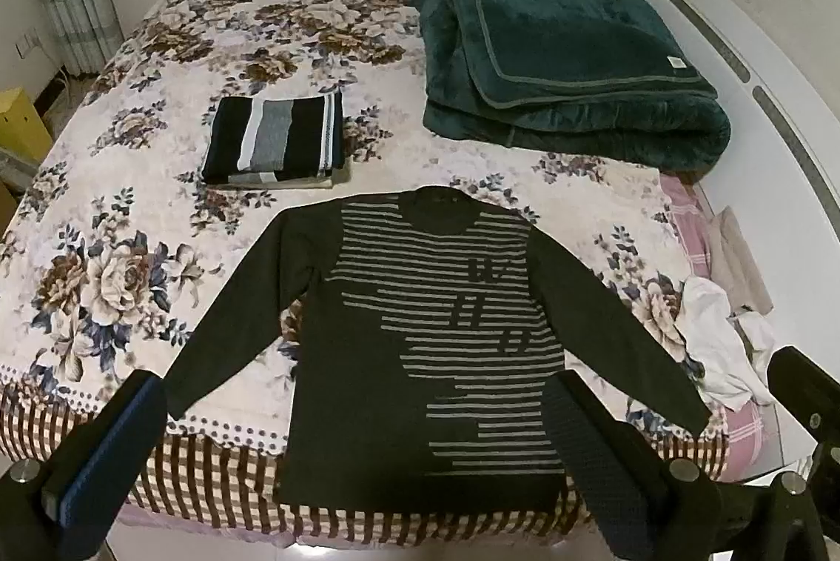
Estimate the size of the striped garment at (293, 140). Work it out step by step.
Real span: about 27.4 cm
Edge pixels: (209, 144), (342, 138)
Span in the image = sqrt((342 - 209)^2 + (144 - 138)^2) = 133 px
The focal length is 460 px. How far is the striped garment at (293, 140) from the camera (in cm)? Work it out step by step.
Distance = focal length * real span / span in the image = 460 * 27.4 / 133 = 94.8 cm
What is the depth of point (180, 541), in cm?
96.9
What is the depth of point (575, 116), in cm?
91.1
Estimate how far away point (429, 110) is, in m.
1.035
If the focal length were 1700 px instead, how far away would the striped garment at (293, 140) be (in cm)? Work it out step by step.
Distance = focal length * real span / span in the image = 1700 * 27.4 / 133 = 350.2 cm
